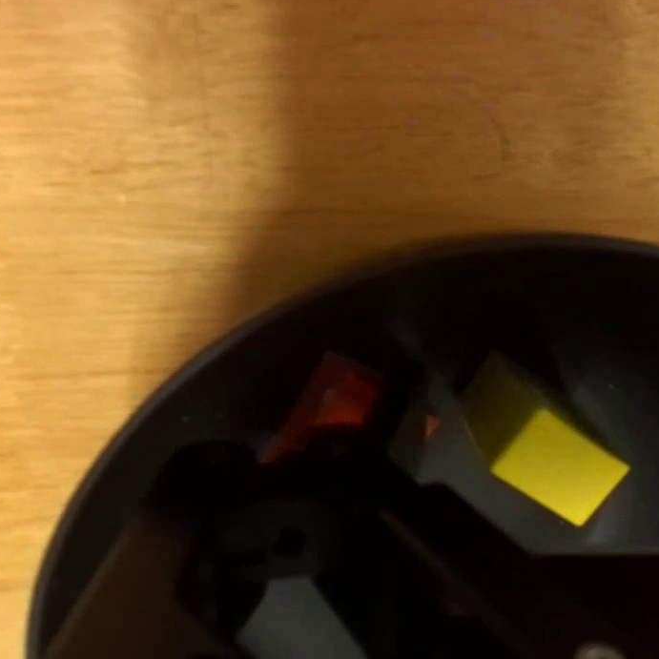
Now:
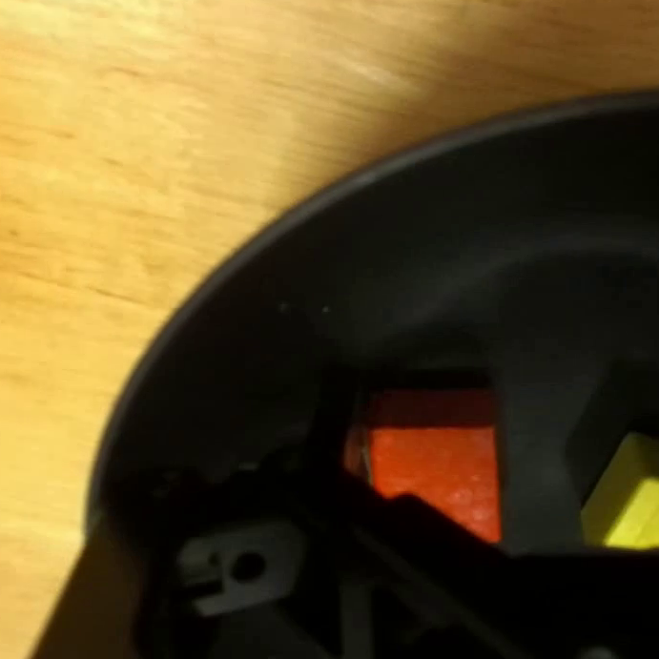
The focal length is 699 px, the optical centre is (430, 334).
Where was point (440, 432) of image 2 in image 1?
moved
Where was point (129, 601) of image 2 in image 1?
on the gripper
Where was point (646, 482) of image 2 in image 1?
moved
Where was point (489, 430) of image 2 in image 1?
moved
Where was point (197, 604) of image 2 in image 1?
on the gripper
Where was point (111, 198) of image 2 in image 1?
out of view
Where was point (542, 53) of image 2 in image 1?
[287, 195]
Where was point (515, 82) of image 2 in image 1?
[273, 221]
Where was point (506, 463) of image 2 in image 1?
hidden
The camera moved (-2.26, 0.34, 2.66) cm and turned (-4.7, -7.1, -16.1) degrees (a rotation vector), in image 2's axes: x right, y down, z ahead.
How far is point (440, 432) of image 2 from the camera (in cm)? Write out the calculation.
Match in image 1: it moved, so can't triangulate
Depth by eye ≈ 14.7 cm
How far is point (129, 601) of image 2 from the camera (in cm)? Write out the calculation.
Match in image 1: it moves with the camera, so can't triangulate
Depth by eye ≈ 8.3 cm
